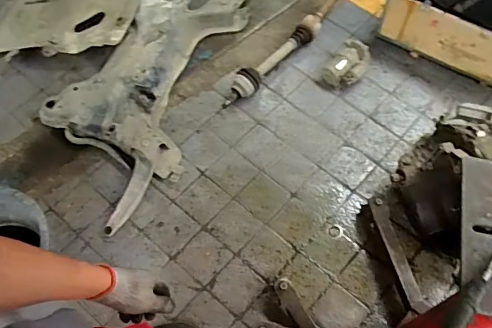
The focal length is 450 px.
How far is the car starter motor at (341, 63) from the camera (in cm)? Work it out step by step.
Edges: (365, 44), (329, 88)
Physical size ≈ 23.5 cm
Apparent size = √((365 - 329)² + (88 - 44)²) = 57 px
Distance from the camera = focal length × physical size / apparent size = 450 × 23.5 / 57 = 185.5 cm
